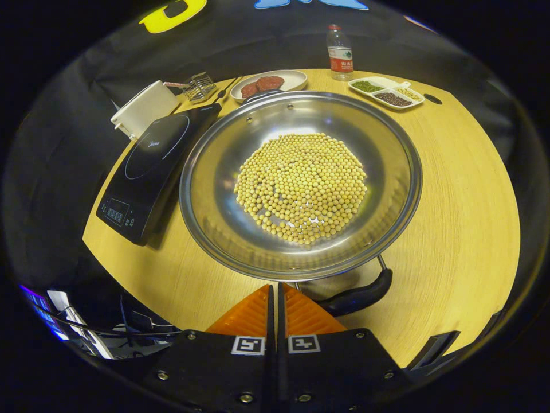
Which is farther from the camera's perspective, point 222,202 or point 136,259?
point 136,259

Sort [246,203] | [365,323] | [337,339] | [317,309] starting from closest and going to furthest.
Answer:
[337,339]
[317,309]
[365,323]
[246,203]

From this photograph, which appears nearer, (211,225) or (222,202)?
(211,225)

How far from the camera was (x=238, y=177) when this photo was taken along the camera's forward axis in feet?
0.811

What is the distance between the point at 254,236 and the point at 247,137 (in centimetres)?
16.0

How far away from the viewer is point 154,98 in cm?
39.4

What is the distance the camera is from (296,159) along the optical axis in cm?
23.9

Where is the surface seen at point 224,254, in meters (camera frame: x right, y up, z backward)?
(-0.045, -0.048, -0.153)

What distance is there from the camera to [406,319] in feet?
0.432

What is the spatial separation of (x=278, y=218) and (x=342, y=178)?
0.097 m

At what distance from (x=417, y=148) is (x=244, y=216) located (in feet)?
1.024

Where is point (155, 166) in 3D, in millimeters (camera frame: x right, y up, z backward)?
(-215, 83, -274)

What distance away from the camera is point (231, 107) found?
1.351 feet

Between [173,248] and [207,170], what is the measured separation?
0.148m

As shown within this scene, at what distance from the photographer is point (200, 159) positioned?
0.216 m

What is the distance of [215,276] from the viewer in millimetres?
217

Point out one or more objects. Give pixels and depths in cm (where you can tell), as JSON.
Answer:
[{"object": "wooden table", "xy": [454, 195]}, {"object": "water bottle", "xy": [339, 51]}, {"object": "white toaster", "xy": [142, 109], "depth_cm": 36.9}, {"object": "small wire basket", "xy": [200, 86]}, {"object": "wide steel pot", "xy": [225, 189], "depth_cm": 23.2}, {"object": "black induction cooktop", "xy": [150, 166], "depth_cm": 27.8}]

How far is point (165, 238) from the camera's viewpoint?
262mm
